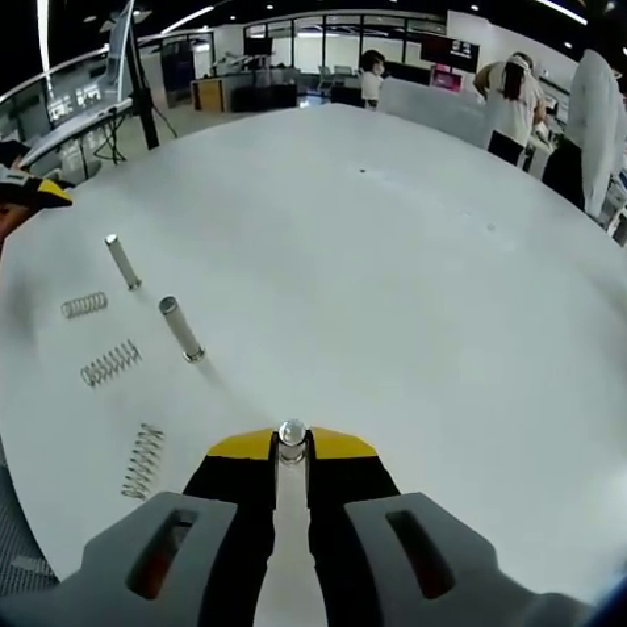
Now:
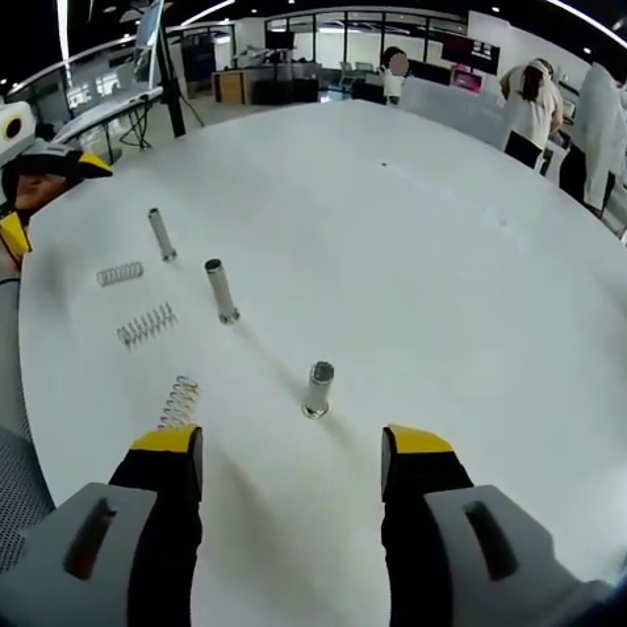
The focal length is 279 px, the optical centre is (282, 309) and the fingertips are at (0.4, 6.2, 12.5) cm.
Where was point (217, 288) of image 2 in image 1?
[175, 328]
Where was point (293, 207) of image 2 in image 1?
[266, 223]
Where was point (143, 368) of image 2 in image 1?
[109, 412]
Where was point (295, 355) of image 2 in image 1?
[264, 387]
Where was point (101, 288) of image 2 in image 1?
[67, 321]
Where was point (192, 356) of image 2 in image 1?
[156, 399]
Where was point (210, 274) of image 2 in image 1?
[166, 314]
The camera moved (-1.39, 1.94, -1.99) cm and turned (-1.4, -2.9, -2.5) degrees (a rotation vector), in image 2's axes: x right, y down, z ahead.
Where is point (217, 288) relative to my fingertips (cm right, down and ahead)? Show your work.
In image 1: (175, 328)
Lens distortion: small
With the camera's turn undone = (175, 328) rotated by (1.4, 2.9, 2.5) degrees = (190, 317)
Disparity in y = 317 - 288 = 29 px
Pixels from centre = 317 - 309 = 8 px
Depth = (focal length * move down - pixels from centre * move ahead) / disparity = (279 * 1.94 - 8 * (-1.99)) / 29 = (541.26 - (-15.92)) / 29 = 557.18 / 29 = 19.2 cm
Right of the camera = (x - centre x) * depth / focal length = (217 - 282) * 19.2 / 279 = -4.5 cm
Down from the camera = (y - centre y) * depth / focal length = (288 - 309) * 19.2 / 279 = -1.4 cm
Offset = (right, down, depth) - fingertips = (-4.5, -1.4, 19.2) - (0.4, 6.2, 12.5) = (-4.9, -7.6, 6.7) cm
If I closed now, would that point be between the fingertips? no
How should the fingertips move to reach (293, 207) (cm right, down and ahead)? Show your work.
In image 1: (266, 223)
Lens distortion: too large to triangulate
Depth: about 32.0 cm
Right of the camera: about 1.3 cm
Down from the camera: about -12.3 cm
Offset = (right, down, depth) - fingertips = (1.3, -12.3, 32.0) - (0.4, 6.2, 12.5) = (0.9, -18.5, 19.5) cm
If I closed now, would that point be between the fingertips? no
